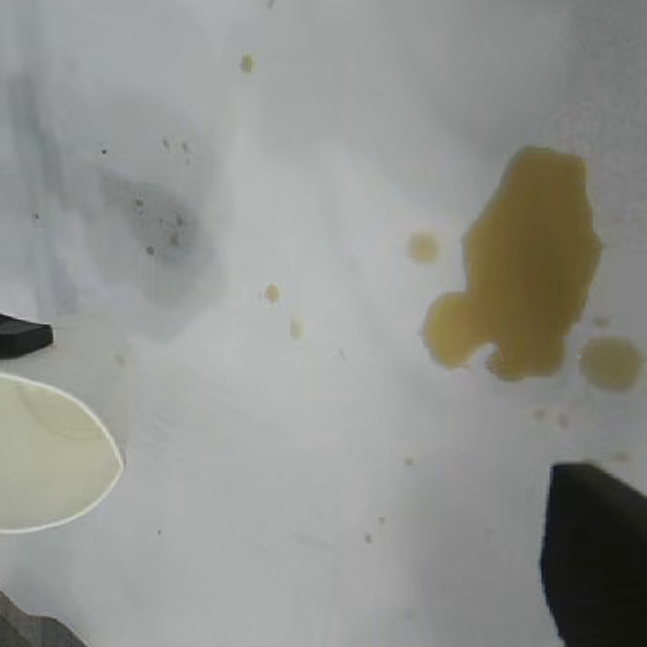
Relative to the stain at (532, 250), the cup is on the left in the image.
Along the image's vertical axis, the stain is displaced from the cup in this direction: up.
